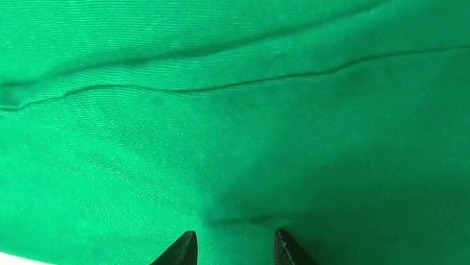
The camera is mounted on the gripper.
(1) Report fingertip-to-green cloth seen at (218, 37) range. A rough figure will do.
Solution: about 7 cm
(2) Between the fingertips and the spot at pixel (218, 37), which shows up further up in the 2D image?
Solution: the spot at pixel (218, 37)
